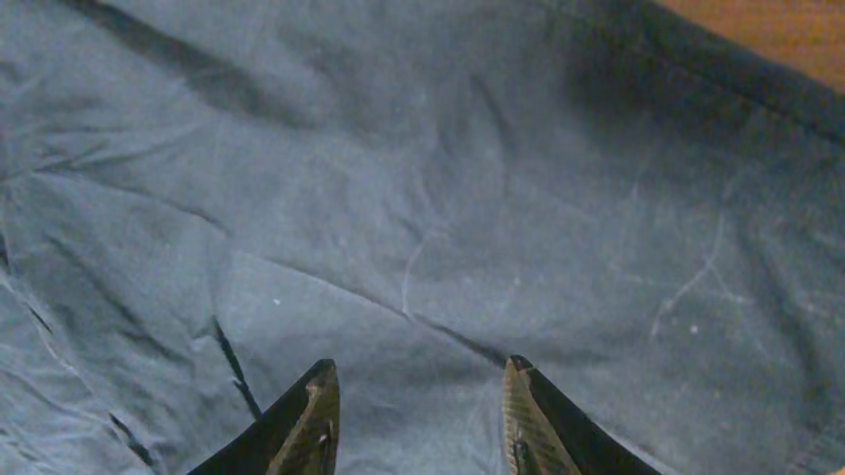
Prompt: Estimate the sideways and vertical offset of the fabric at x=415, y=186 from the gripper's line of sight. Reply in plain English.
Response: I'd say 0.002 m left and 0.017 m up.

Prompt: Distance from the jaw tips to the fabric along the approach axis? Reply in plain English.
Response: About 0.095 m along the axis.

